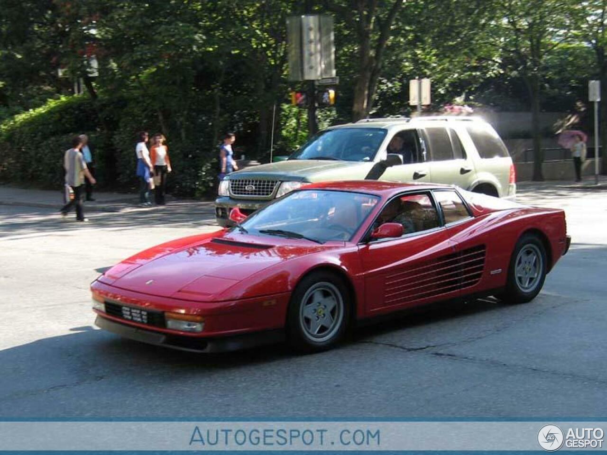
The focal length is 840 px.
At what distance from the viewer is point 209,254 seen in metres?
6.87

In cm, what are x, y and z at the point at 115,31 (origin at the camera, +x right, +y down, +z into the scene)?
(-503, -524, 2245)

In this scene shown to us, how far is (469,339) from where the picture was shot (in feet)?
23.1

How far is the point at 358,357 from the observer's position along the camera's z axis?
21.3ft

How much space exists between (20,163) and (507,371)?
80.0 feet

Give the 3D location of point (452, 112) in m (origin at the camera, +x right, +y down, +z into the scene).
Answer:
(5.07, -3.92, 28.52)

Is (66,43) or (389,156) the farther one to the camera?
(66,43)

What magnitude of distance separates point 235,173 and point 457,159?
3.41m

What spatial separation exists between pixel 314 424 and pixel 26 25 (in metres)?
23.6

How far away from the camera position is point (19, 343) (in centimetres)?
702

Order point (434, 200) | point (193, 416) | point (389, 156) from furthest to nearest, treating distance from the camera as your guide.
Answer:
point (389, 156)
point (434, 200)
point (193, 416)

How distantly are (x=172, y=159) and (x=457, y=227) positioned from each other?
1633 cm

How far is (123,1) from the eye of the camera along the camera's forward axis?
70.4 feet

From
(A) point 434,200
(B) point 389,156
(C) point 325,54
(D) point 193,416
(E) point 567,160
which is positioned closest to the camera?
(D) point 193,416

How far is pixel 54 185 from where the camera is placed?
26.2m

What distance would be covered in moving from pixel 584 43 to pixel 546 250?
80.4 feet

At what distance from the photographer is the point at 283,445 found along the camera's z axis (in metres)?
4.65

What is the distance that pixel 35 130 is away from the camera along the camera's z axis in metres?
27.2

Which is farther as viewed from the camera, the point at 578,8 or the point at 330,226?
the point at 578,8

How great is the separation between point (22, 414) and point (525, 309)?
4.94m

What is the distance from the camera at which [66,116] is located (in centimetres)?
2736

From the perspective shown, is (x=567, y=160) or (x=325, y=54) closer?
(x=325, y=54)

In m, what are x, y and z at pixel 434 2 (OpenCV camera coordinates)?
(3.64, -6.25, 23.31)
